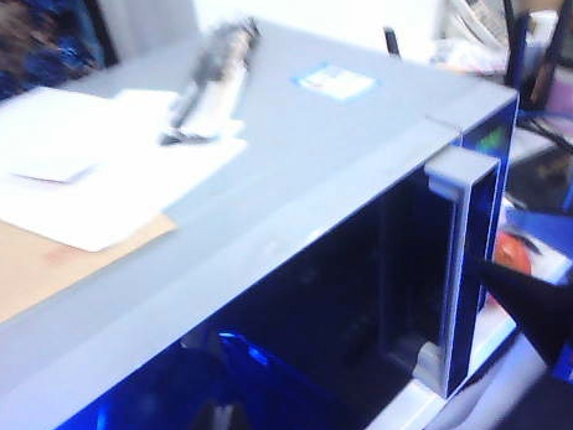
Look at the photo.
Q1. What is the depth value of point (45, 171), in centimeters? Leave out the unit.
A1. 38.0

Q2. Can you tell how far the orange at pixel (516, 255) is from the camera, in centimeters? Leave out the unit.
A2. 58.8

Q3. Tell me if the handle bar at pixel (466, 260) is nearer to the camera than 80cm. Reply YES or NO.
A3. YES

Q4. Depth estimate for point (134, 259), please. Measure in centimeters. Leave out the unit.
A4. 30.9

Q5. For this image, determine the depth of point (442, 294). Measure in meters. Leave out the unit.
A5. 0.427

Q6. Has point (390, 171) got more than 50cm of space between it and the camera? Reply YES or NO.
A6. NO

